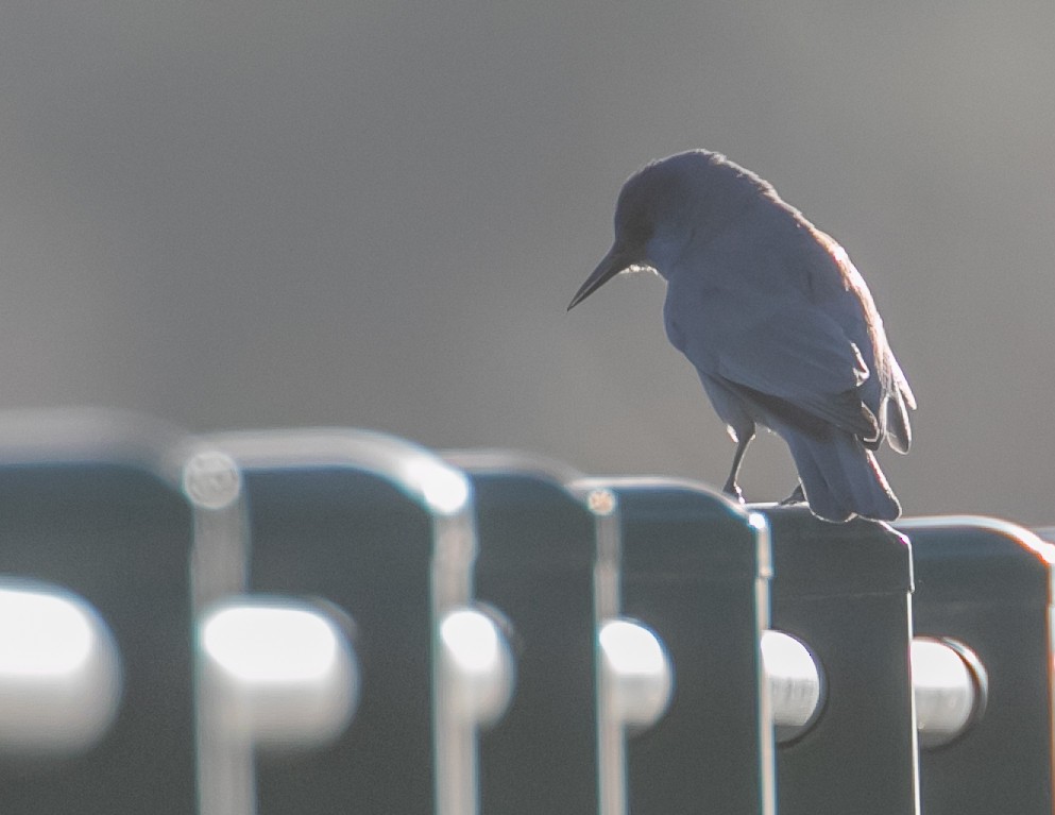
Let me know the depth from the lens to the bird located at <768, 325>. About 1.035 metres from the camera.
